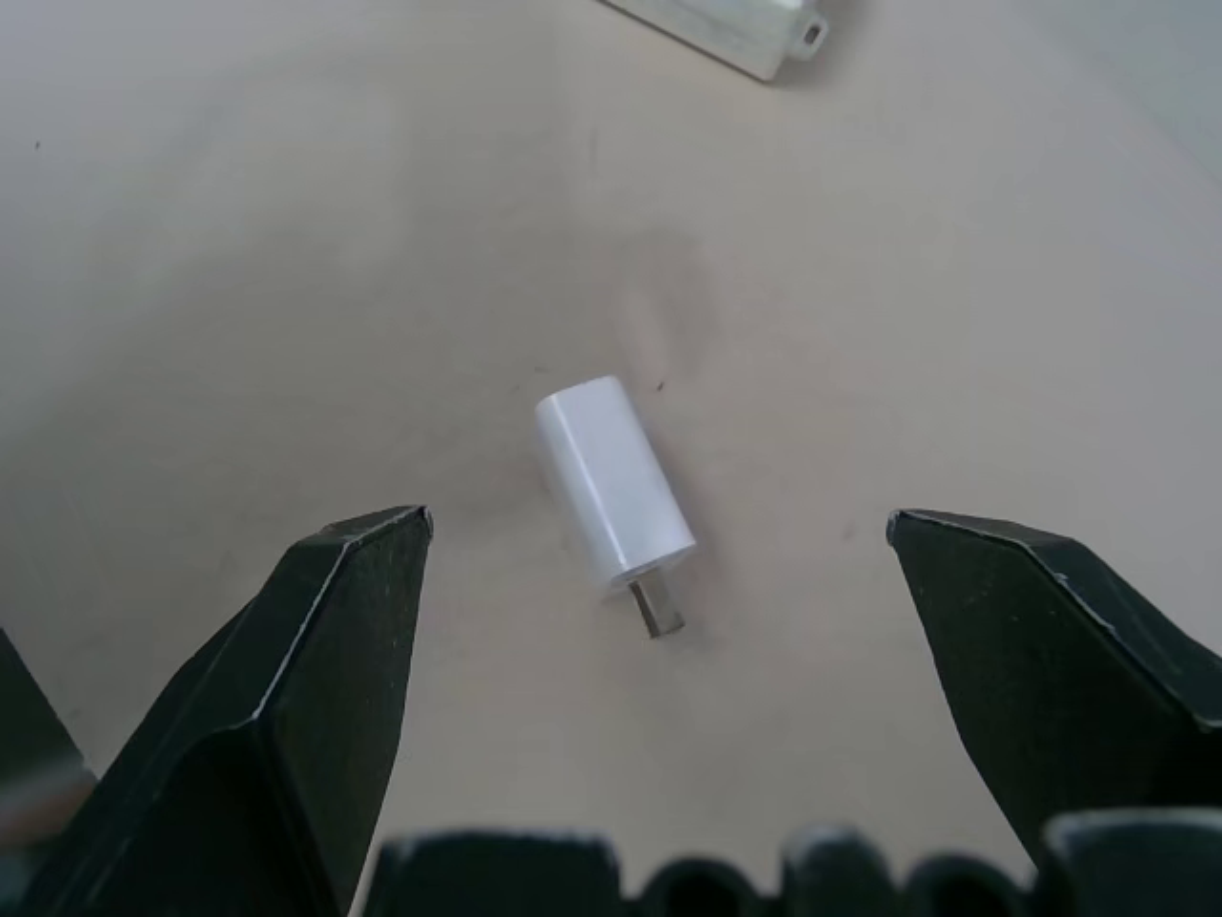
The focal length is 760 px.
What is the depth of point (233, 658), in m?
0.063
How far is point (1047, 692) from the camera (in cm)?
7.1
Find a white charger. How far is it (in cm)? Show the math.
Location: (611, 484)
Opposite edges: (567, 389), (680, 627)
Size in the image = √((680 - 567)² + (627 - 389)²) = 263 px
Actual size ≈ 6.3 cm
Depth = focal length · actual size / size in the image = 760 · 6.3 / 263 = 18.2 cm
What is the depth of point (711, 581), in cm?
18.9
